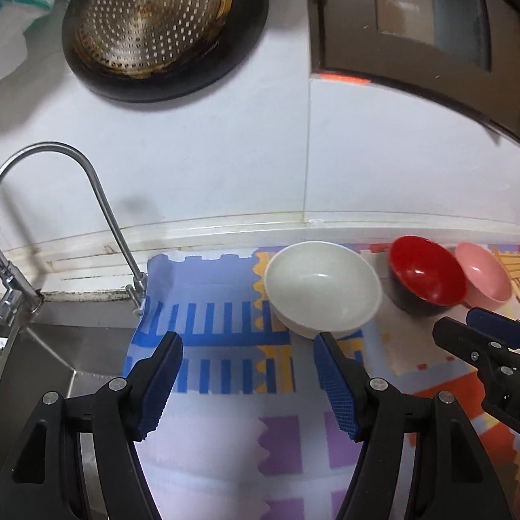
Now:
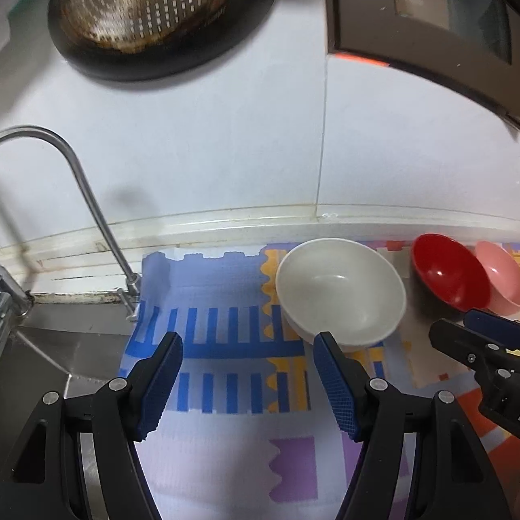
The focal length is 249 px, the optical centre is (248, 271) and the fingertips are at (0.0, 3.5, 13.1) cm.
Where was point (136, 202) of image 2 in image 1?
[142, 209]
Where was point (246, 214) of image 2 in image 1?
[241, 220]
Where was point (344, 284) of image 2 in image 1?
[327, 282]
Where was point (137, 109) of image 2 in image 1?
[144, 127]
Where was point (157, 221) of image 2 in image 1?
[160, 226]
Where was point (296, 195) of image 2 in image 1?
[285, 203]
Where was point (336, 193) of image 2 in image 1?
[321, 201]
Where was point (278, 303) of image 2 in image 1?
[267, 299]
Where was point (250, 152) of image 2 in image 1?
[243, 166]
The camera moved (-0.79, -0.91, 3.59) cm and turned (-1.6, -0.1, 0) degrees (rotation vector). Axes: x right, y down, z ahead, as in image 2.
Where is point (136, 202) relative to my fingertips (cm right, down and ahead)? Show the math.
In image 1: (142, 209)
Lens distortion: too large to triangulate
Depth by eye ≈ 28.1 cm
Right of the camera ≈ -14.0 cm
Down from the camera ≈ -8.7 cm
Offset = (right, down, depth) - fingertips = (-14.0, -8.7, 28.1) - (0.0, 3.5, 13.1) = (-14.0, -12.2, 15.0) cm
Between the fingers? no
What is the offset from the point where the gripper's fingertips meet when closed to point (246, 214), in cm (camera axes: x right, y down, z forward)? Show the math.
In image 1: (241, 220)
Lens distortion: small
Without the rotation = (241, 220) rotated by (1.6, 0.1, 0) degrees = (241, 213)
Disparity in x = 241 - 246 = -5 px, too small to triangulate
Depth by eye ≈ 30.1 cm
Right of the camera ≈ -0.2 cm
Down from the camera ≈ -7.1 cm
Offset = (right, down, depth) - fingertips = (-0.2, -7.1, 30.1) - (0.0, 3.5, 13.1) = (-0.2, -10.6, 17.0) cm
Between the fingers? no
